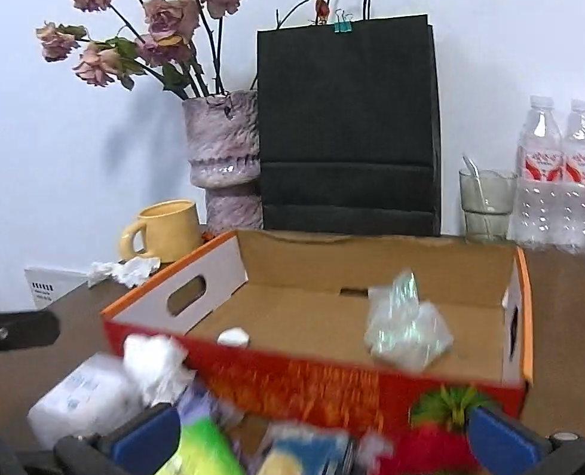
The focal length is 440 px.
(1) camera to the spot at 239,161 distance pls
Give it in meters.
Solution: 0.688 meters
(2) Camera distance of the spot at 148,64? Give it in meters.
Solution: 0.658 meters
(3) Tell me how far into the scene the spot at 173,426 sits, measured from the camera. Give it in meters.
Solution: 0.117 meters
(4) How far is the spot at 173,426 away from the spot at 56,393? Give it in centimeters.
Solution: 23.8 centimeters
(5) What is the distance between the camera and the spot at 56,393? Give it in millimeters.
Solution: 292 millimeters
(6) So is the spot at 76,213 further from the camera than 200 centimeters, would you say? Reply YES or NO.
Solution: NO
